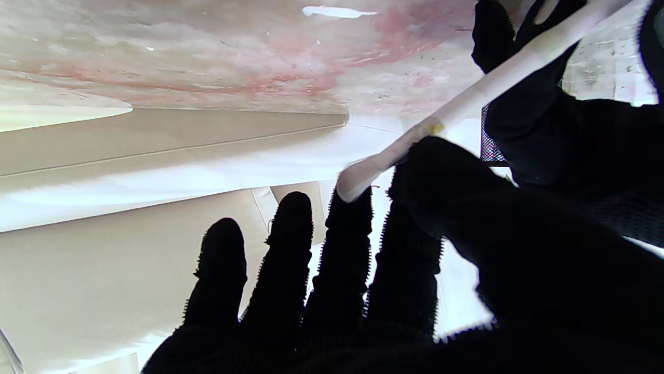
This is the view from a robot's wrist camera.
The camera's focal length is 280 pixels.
Query: What is the distance between pixel (42,164) and pixel (122,159), measured point to point in inches?
Result: 4
Query: How far back from the lens is pixel (42,164) in inches?
Result: 15
Query: What distance is there between pixel (191,241) and pixel (102,223) in inches?
Result: 5
